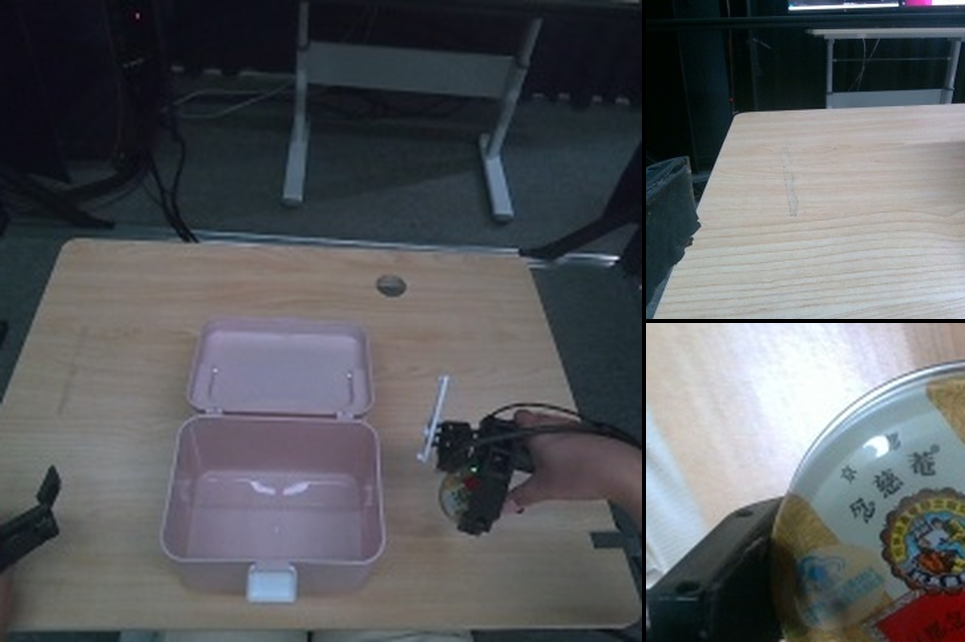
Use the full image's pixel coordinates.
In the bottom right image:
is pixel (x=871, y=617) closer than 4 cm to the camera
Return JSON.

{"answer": false}

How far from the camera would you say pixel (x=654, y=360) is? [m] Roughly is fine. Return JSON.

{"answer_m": 0.20}

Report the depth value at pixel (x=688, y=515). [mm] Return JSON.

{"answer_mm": 266}

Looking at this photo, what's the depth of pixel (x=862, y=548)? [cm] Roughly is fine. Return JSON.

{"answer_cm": 8}

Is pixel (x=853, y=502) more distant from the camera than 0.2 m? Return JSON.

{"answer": false}

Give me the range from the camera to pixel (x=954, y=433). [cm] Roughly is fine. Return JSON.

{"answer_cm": 7}

